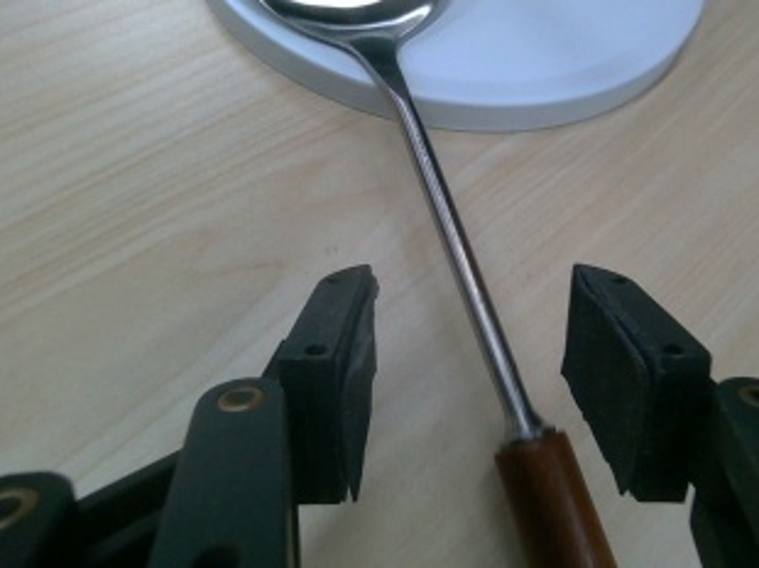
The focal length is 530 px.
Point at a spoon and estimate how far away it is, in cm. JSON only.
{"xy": [361, 15], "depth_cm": 17.8}
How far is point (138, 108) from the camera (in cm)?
16.6
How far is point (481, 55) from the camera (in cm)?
18.0
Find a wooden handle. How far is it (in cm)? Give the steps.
Pixel: (549, 498)
Edges: (515, 520), (589, 496)
Apparent span = √((589 − 515)² + (520 − 496)²) = 78 px
Actual span ≈ 1.7 cm
Depth = focal length × actual span / apparent span = 530 × 1.7 / 78 = 11.6 cm
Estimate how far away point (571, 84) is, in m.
0.18
